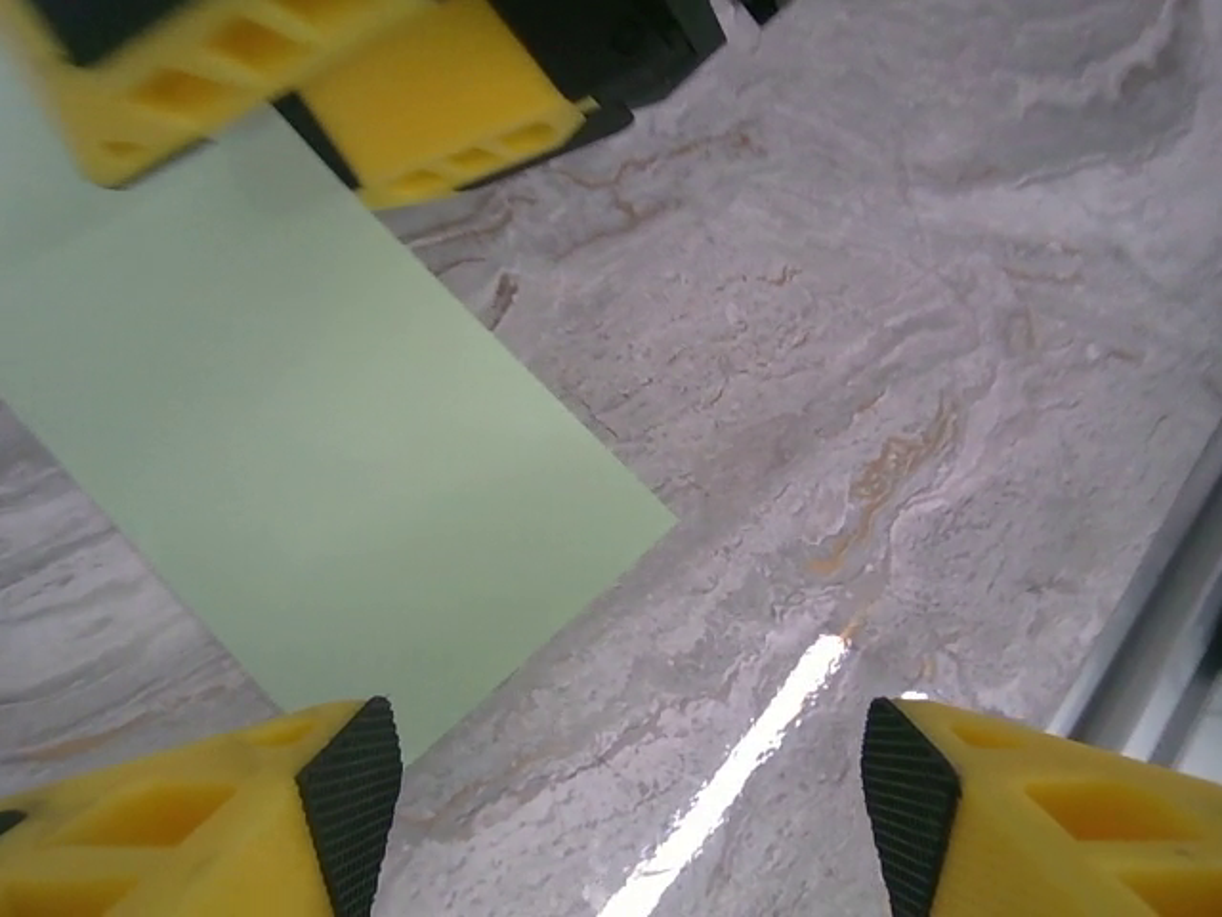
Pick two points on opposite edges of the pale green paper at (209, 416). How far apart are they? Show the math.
Real span ≈ 9.6 cm
Endpoints: (111, 515), (390, 238)
Span in pixels = √((390 - 111)² + (515 - 238)²) = 393 px
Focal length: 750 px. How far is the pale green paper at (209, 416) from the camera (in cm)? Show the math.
Depth = focal length · real span / span in pixels = 750 · 9.6 / 393 = 18.3 cm
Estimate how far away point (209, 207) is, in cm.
19.0
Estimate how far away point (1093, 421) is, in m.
0.253
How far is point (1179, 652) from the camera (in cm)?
23.8
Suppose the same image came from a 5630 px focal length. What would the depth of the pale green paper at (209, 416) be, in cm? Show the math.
Depth = focal length · real span / span in pixels = 5630 · 9.6 / 393 = 137.5 cm
